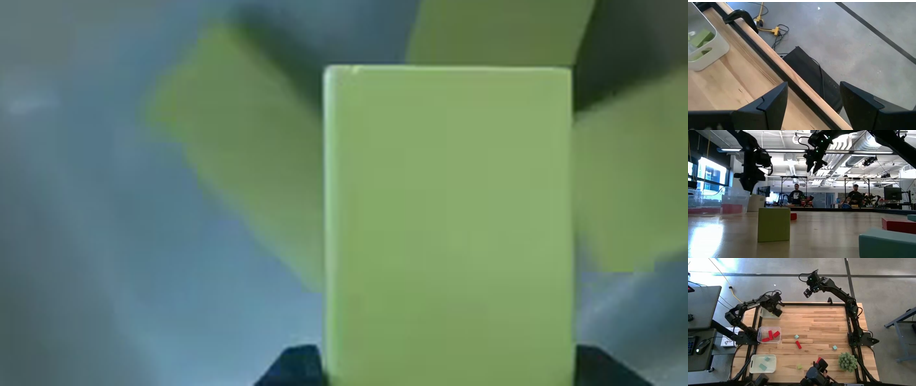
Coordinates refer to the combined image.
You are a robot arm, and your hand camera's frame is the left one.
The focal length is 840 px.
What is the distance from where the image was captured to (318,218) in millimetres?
179

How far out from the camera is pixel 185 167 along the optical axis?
7.84 inches

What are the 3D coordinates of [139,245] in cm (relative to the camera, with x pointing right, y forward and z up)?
(-5.0, 20.4, -1.3)

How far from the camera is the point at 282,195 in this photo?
0.18 m

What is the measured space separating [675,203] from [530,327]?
0.225 ft

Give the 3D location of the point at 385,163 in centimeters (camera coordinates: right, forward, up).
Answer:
(0.5, 9.8, 0.3)

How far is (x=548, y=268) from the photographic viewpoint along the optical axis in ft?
0.31

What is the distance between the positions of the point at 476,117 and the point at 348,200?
0.02 meters

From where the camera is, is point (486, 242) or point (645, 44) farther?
point (645, 44)

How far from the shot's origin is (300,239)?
0.594 ft

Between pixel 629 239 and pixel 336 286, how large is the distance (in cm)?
7.7

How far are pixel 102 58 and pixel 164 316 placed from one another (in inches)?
2.49

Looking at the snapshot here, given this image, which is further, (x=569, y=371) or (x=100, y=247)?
(x=100, y=247)

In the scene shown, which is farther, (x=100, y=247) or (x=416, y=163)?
(x=100, y=247)

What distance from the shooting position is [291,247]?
0.597ft

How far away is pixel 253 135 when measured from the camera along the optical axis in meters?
0.18

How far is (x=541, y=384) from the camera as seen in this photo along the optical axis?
0.09 m
